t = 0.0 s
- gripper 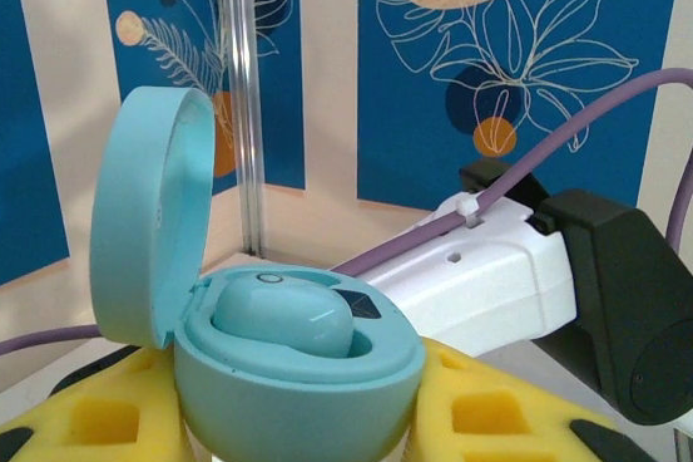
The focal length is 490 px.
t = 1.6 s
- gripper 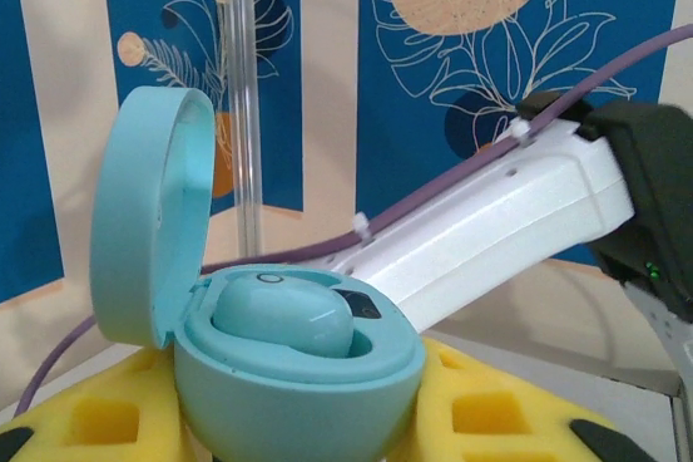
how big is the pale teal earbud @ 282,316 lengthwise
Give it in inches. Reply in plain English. I make the pale teal earbud @ 282,316 about 0.8 inches.
